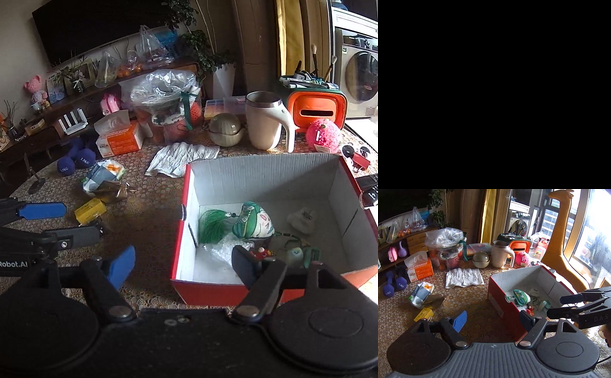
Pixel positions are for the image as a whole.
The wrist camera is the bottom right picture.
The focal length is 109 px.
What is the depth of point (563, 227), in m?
0.753
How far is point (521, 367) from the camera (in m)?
0.039
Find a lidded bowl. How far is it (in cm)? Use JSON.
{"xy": [481, 259], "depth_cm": 52.8}
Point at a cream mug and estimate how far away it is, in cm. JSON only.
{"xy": [501, 255], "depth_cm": 55.0}
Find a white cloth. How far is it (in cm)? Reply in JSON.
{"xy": [464, 277], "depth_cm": 50.2}
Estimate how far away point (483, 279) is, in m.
0.512
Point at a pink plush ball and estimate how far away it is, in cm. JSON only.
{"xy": [523, 259], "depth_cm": 60.9}
